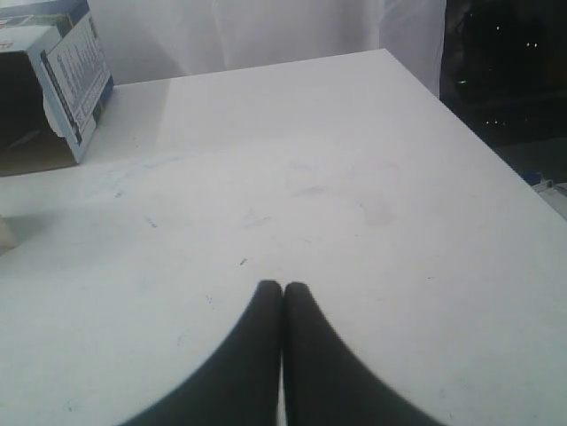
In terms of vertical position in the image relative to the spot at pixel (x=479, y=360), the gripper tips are further up.
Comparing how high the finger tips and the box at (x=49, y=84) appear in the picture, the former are lower.
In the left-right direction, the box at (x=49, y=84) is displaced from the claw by 23.0 cm left.
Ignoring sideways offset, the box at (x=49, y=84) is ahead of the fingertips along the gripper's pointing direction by 35.5 cm.
